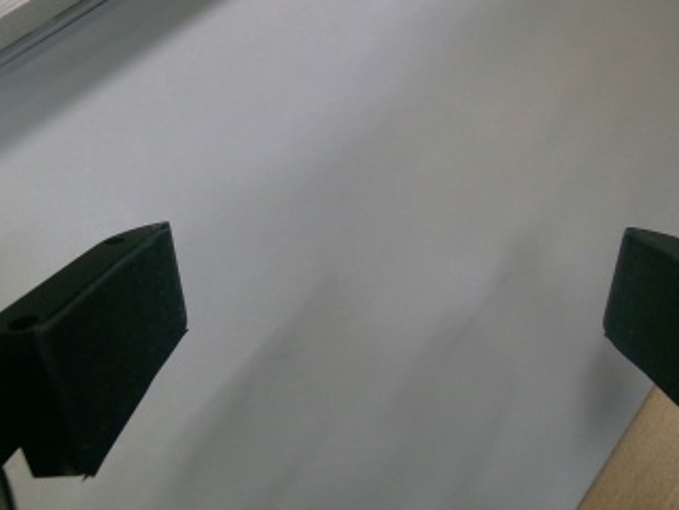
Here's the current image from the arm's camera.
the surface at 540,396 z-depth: 0.112 meters.
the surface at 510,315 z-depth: 0.122 meters.
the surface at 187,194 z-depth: 0.151 meters.
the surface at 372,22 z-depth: 0.181 meters.
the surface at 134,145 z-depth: 0.164 meters.
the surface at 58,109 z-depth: 0.176 meters.
